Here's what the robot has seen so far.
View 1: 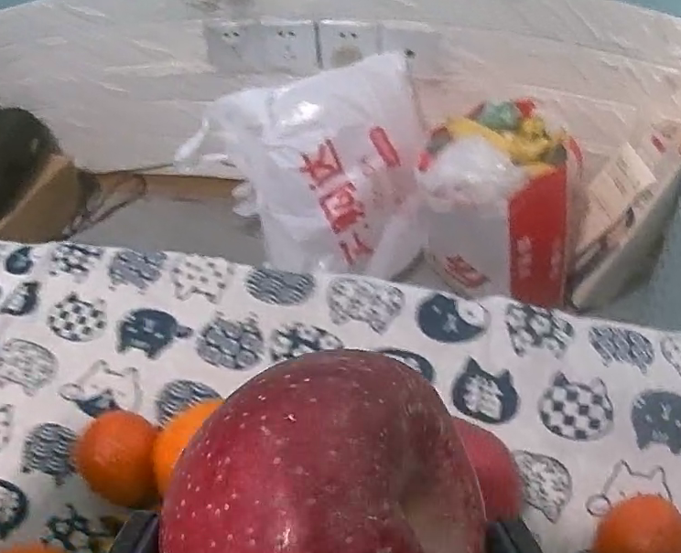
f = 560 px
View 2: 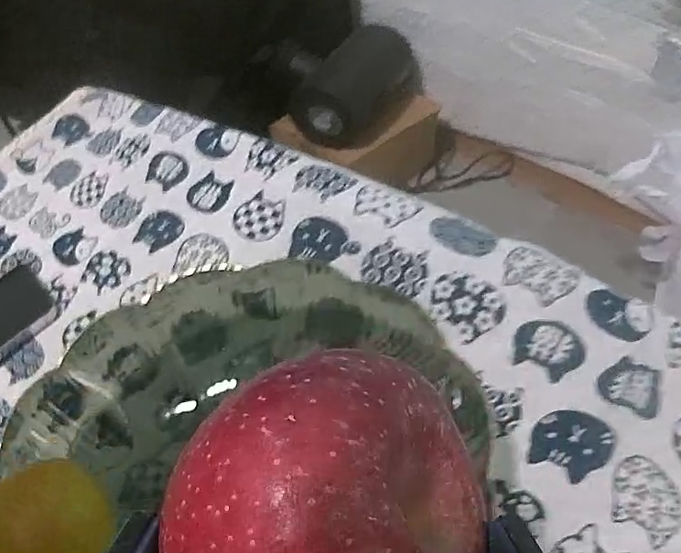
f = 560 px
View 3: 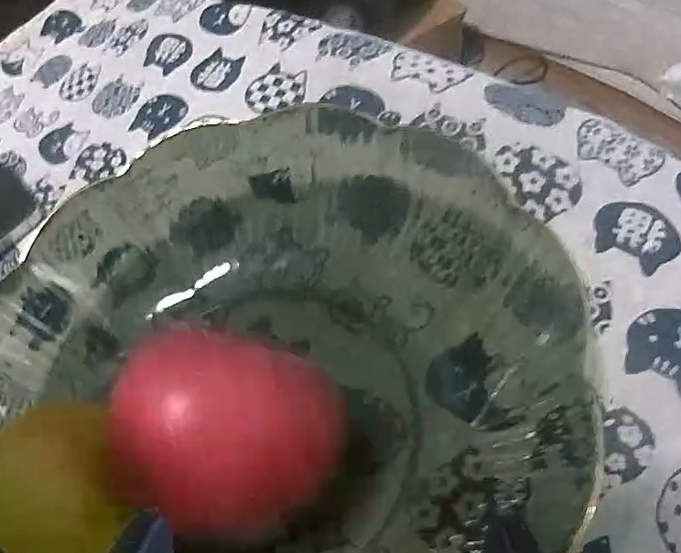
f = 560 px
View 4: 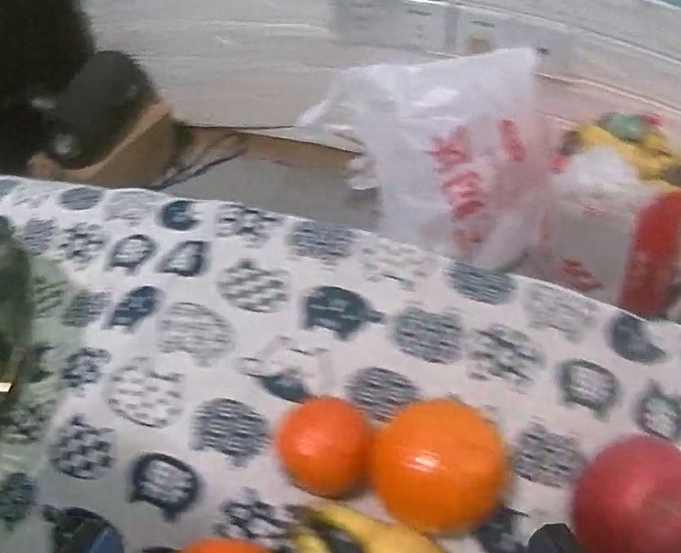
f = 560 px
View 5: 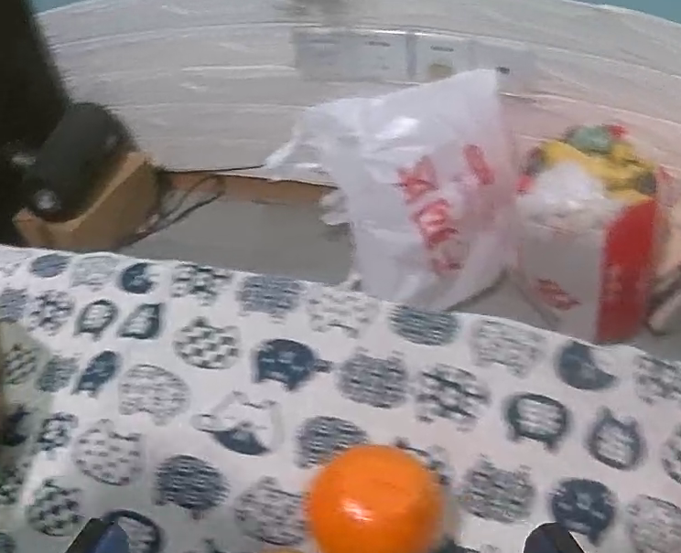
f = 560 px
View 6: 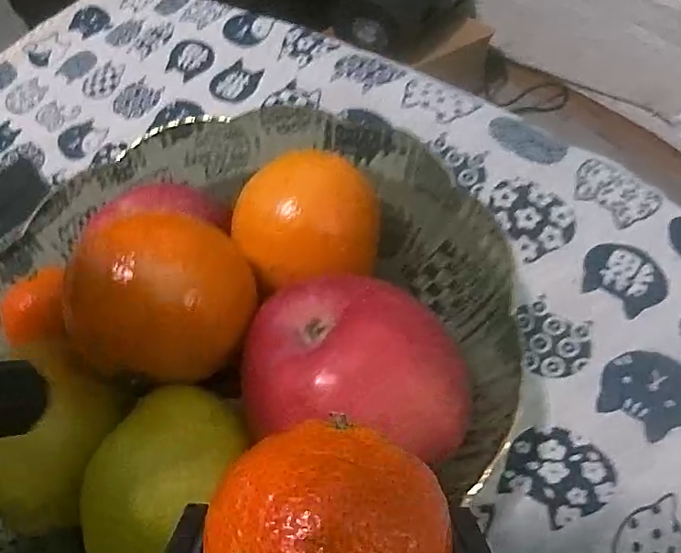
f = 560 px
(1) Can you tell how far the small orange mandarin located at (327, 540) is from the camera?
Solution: 8 cm
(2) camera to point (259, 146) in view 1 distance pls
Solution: 71 cm
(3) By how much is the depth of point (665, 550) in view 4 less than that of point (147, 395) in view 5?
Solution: 12 cm
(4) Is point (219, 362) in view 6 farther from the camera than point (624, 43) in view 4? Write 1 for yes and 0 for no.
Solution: 0
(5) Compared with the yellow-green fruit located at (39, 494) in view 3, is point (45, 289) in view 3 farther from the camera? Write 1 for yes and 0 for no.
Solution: 1
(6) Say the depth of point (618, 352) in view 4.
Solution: 30 cm
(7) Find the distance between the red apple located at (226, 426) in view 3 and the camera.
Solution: 15 cm
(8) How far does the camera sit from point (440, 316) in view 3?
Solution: 20 cm
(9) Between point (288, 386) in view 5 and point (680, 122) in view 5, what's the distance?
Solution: 67 cm
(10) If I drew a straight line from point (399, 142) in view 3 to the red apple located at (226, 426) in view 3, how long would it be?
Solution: 12 cm
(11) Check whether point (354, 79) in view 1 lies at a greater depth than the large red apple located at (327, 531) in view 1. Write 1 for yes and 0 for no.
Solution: 1
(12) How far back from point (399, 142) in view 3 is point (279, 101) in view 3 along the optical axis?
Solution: 9 cm
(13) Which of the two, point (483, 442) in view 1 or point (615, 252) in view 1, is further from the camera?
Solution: Point (615, 252) in view 1
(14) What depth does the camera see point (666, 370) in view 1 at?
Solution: 27 cm
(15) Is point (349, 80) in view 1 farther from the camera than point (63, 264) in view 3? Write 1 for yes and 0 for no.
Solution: 1
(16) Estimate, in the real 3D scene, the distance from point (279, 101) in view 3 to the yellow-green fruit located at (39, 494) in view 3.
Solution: 24 cm
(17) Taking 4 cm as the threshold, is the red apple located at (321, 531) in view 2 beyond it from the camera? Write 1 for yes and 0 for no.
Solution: 1
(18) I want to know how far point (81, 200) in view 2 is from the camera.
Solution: 43 cm
